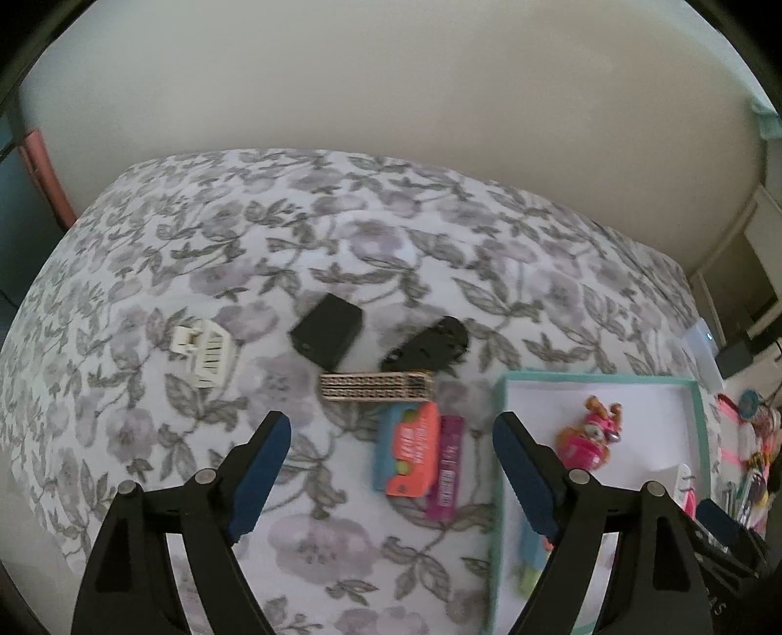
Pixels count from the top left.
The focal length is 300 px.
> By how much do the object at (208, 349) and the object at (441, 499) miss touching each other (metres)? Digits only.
0.173
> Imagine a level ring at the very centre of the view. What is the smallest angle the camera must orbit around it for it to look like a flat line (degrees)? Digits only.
58
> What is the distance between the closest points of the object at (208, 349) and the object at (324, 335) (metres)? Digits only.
0.059
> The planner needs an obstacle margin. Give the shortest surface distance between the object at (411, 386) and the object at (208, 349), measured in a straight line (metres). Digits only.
0.084
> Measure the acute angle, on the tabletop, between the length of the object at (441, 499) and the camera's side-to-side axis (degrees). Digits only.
82
